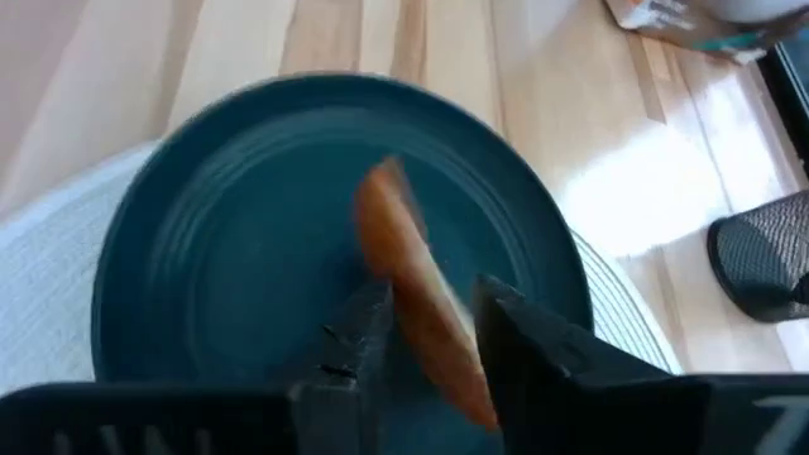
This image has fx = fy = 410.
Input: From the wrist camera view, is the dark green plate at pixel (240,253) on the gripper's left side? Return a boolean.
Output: True
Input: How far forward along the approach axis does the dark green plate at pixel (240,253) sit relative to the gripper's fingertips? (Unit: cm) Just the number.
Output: 5.2
